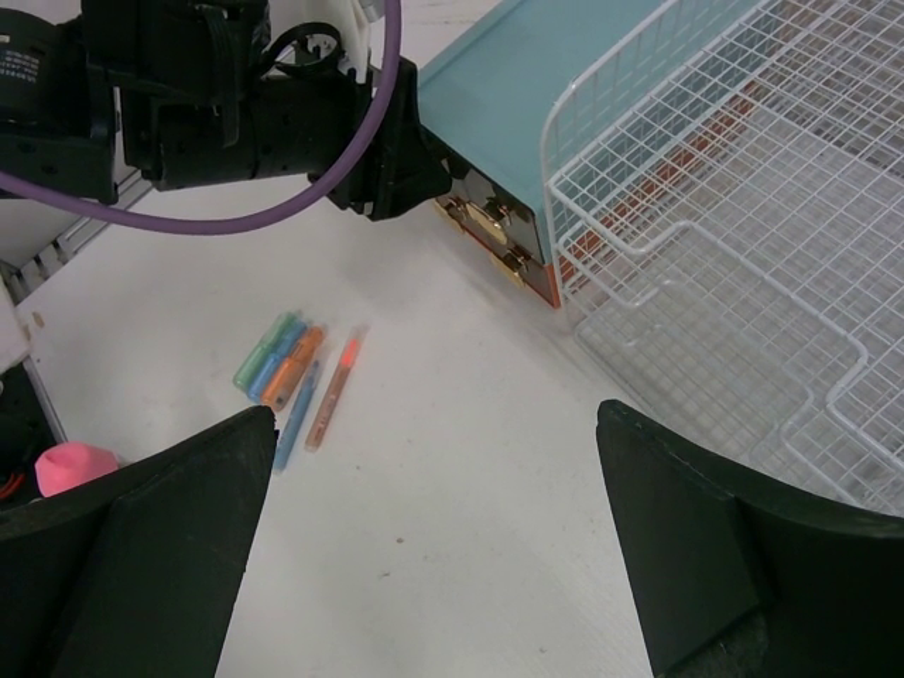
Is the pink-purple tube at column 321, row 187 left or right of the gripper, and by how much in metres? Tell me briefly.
From here, 0.069m to the left.

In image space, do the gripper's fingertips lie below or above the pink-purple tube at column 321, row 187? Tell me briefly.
The gripper's fingertips appear below the pink-purple tube at column 321, row 187 in the photo.

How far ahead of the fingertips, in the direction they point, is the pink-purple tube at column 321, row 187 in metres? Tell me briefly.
Roughly 0.188m.

